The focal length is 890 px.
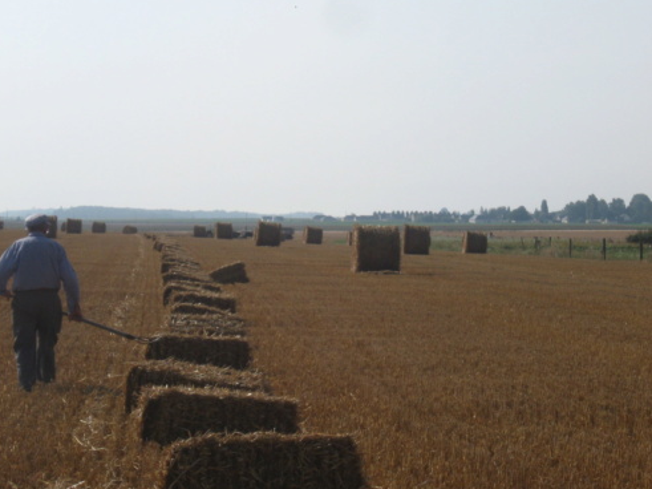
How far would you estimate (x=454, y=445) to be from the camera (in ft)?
26.1

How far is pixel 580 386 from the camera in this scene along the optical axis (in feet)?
36.4

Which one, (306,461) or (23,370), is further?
(23,370)

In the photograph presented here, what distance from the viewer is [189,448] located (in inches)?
236

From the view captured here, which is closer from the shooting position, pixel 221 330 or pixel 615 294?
pixel 221 330

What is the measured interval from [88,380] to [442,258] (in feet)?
127

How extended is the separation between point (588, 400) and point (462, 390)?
1439 millimetres

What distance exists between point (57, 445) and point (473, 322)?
11.4 meters

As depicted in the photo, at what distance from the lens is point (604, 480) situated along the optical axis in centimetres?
706

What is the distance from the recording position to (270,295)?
74.9ft

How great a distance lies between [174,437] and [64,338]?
23.9 ft

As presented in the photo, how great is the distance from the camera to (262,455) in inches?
239

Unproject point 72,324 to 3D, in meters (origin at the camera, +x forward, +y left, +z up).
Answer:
(15.86, 4.53, -1.43)

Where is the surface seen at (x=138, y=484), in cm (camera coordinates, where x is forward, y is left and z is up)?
(675, 142, -182)

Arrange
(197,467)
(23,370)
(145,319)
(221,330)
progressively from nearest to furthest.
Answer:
1. (197,467)
2. (23,370)
3. (221,330)
4. (145,319)

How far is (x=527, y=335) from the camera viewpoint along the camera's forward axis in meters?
16.0

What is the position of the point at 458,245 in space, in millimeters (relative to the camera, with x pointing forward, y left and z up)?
(71673, -10669, -57)

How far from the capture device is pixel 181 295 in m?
16.8

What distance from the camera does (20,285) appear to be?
1027 cm

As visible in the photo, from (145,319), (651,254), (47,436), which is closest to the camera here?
(47,436)

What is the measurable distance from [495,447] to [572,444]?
74cm

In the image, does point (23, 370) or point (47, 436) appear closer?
point (47, 436)

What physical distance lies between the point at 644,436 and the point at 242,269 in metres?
19.7
